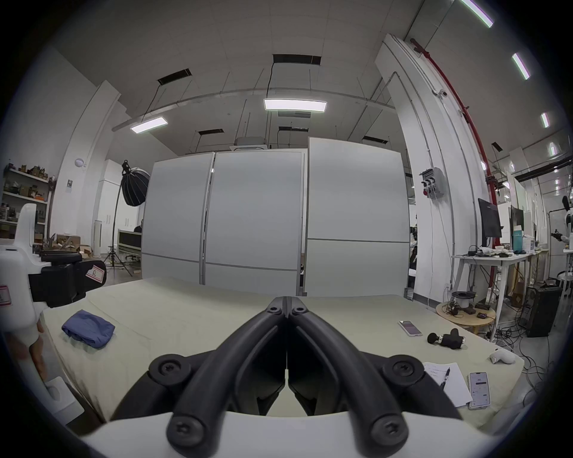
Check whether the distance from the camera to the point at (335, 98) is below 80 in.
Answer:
No
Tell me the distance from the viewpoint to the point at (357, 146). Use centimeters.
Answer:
About 167.6 cm
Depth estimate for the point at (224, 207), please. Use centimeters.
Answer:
About 164.8 cm
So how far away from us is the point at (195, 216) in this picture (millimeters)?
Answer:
About 1643 mm
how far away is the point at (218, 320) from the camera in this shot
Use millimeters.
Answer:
About 669 mm
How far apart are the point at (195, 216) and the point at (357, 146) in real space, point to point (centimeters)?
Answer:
About 194.7 cm
